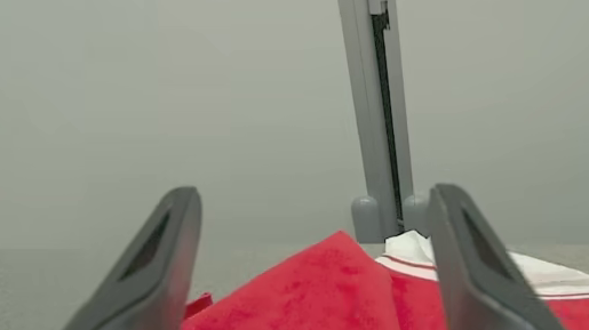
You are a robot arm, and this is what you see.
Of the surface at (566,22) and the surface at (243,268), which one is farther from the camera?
the surface at (566,22)
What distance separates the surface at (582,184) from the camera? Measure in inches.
around 27.2 inches
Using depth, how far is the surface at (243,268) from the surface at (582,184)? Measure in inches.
around 18.5 inches
